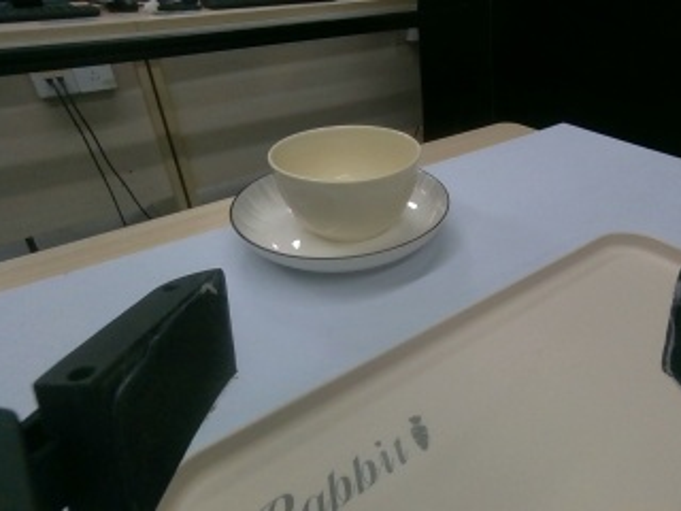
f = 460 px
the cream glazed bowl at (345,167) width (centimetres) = 10.0
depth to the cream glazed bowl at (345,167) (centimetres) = 42.1
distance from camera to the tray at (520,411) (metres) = 0.242
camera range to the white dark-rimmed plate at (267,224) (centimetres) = 39.6
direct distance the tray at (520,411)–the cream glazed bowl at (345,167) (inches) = 10.5
